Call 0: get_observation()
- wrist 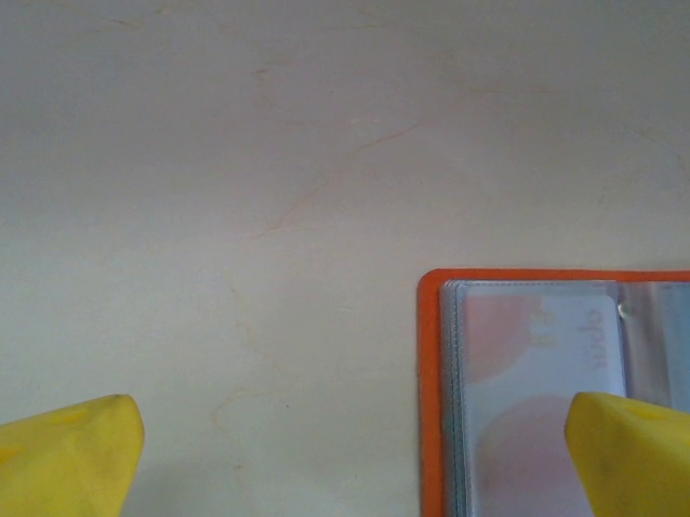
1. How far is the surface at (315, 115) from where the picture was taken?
15.2 cm, roughly.
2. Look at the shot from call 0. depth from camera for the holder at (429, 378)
Looks like 14.1 cm.
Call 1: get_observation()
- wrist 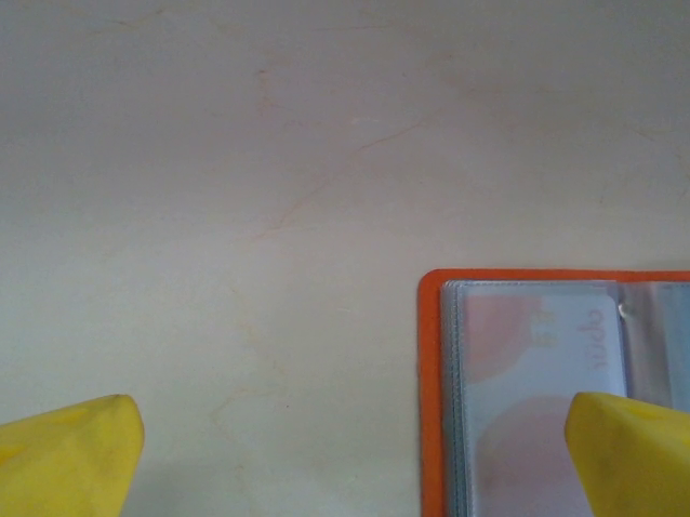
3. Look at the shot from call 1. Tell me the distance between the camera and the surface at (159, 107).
Roughly 14.6 cm.
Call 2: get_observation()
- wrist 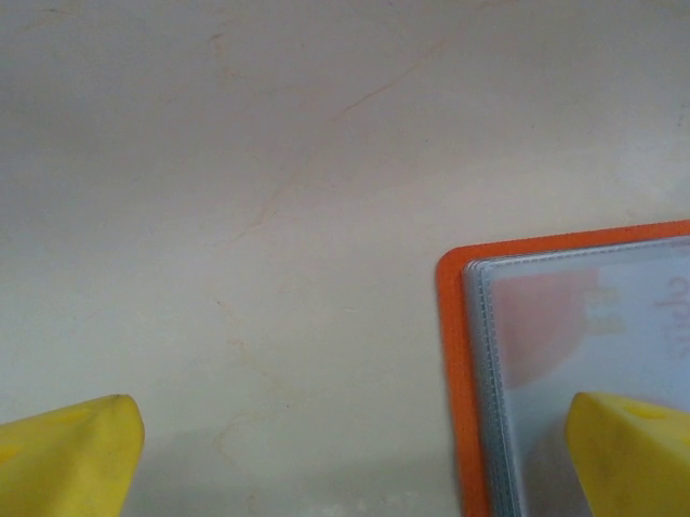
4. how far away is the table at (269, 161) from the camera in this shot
About 12.3 cm from the camera.
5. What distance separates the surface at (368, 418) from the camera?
The camera is 11.8 cm from the surface at (368, 418).
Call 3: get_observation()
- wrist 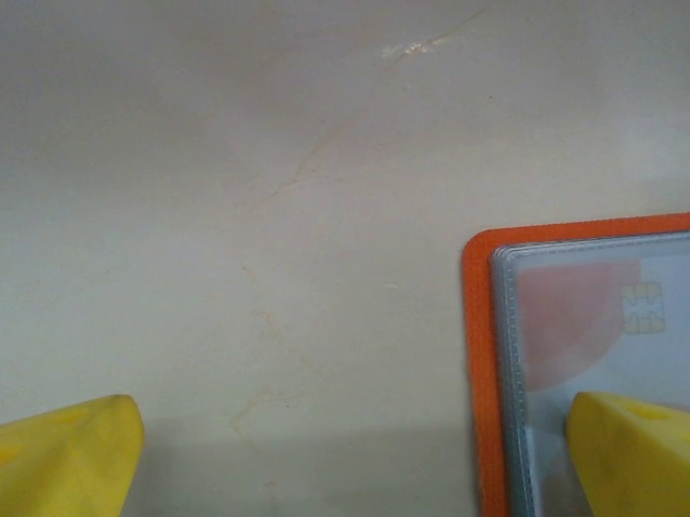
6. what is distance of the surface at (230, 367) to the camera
I'd estimate 10.8 cm.
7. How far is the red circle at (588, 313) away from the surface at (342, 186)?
Just about 6.7 cm.
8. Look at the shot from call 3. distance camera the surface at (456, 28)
Depth: 10.6 cm.
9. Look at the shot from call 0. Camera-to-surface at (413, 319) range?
Approximately 14.5 cm.
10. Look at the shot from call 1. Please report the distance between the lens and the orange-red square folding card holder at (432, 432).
It's 13.9 cm away.
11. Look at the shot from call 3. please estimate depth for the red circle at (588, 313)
Roughly 10.0 cm.
